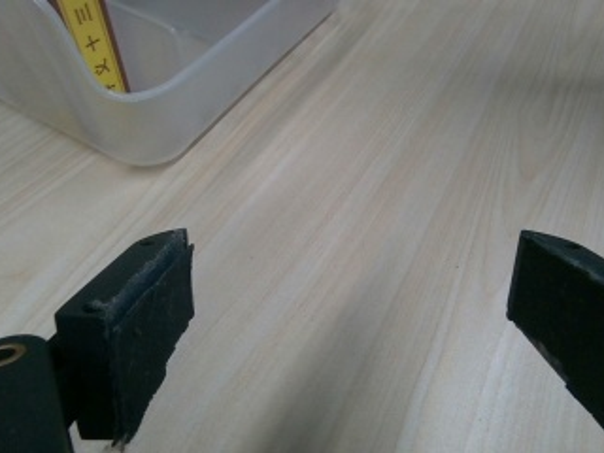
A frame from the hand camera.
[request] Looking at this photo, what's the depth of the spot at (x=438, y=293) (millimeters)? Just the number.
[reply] 178
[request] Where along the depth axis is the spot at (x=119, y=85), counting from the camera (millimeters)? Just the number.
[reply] 185
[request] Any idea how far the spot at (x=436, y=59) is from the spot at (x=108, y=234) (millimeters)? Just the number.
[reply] 236
